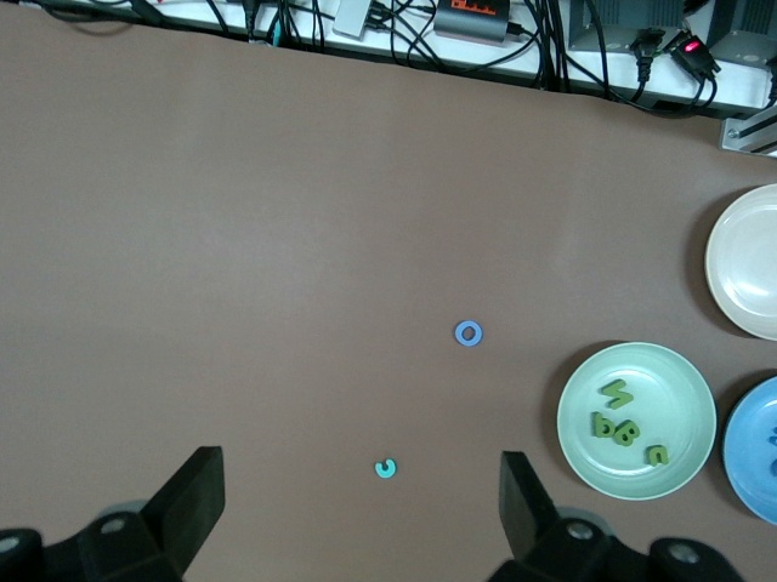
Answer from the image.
Input: Determine whether the green plate at (657, 391) is narrower than 50 cm.
Output: Yes.
Input: I'd like the distance from the camera to the green plate at (657, 391). Measure in centimetres. Tell me briefly.
Output: Its depth is about 60.5 cm.
Input: Tell me the distance from the camera to the blue plate at (750, 431). Measure in centimetres. Tell me briefly.
Output: The depth is 60.0 cm.
